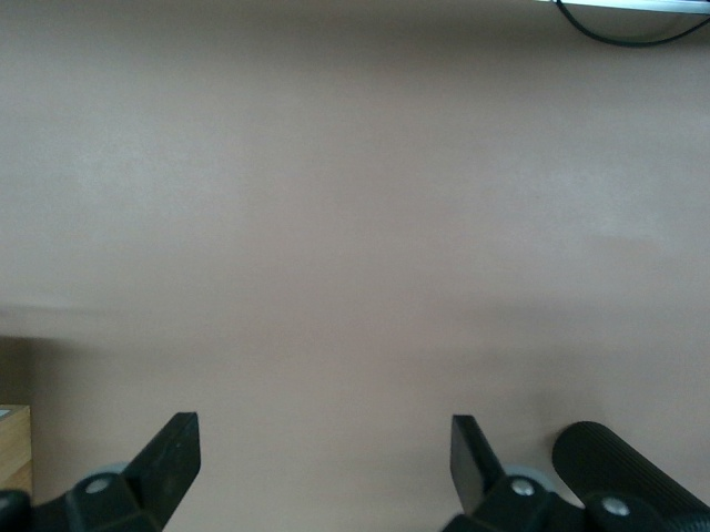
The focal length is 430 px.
the surface at (460, 489) further than 2 inches from cam
Return JSON. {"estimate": true}
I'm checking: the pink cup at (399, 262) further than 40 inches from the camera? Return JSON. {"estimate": null}
I'd like the distance from the camera to the surface at (304, 262). Use inches. Return JSON. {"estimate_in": 21.5}
